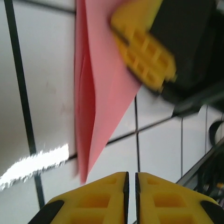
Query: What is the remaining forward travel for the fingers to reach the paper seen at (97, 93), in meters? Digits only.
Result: 0.068
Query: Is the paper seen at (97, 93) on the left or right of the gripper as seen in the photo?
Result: left
